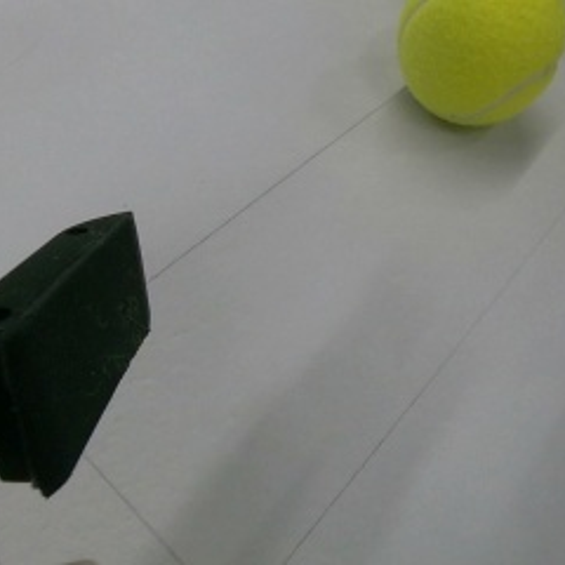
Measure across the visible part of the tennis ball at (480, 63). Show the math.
True size ≈ 5.9 cm
Opposite edges: (401, 63), (556, 63)
Size in the image = 556 − 401 = 155 px
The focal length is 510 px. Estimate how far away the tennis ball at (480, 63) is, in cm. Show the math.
Depth = focal length × true size / size in the image = 510 × 5.9 / 155 = 19.4 cm
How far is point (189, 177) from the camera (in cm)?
19.8
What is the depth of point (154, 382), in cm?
15.2
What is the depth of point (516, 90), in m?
0.196
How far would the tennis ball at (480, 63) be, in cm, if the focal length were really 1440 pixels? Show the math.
Depth = focal length × true size / size in the image = 1440 × 5.9 / 155 = 54.8 cm
